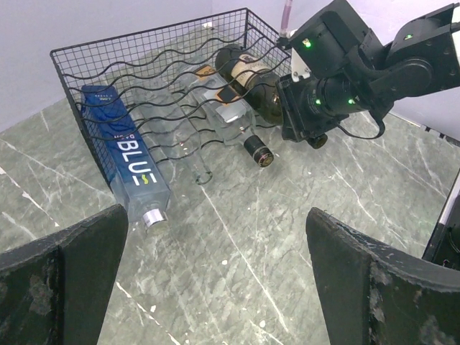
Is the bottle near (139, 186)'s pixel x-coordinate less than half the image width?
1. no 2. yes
2. yes
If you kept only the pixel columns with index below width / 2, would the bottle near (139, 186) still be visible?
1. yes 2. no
1. yes
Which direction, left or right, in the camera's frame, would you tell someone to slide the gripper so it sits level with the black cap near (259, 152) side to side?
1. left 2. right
2. right
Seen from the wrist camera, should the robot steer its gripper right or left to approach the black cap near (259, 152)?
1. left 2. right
2. right
